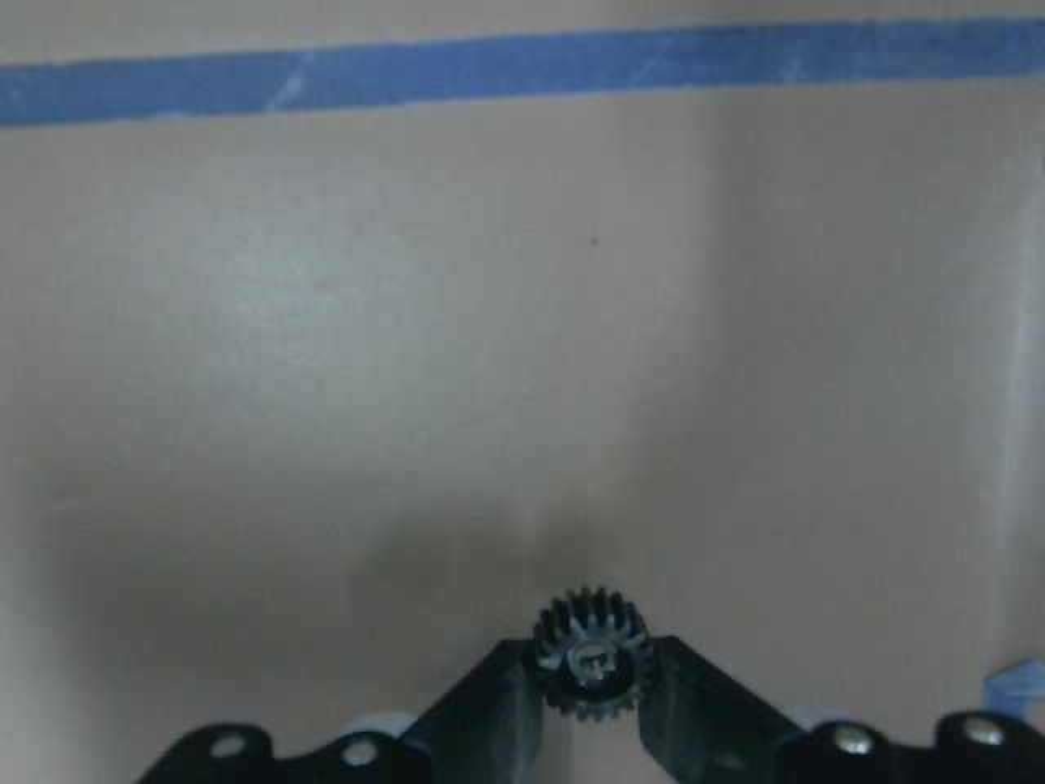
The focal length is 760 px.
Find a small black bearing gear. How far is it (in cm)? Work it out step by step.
Position in the image: (593, 645)
Endpoints: (537, 675), (647, 633)
Size in pixels = √((647 − 537)² + (675 − 633)²) = 118 px
Real size ≈ 2.1 cm
Depth = focal length × real size / size in pixels = 760 × 2.1 / 118 = 13.5 cm
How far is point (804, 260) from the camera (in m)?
0.141
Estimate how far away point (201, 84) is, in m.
0.131
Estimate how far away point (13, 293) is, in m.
0.139
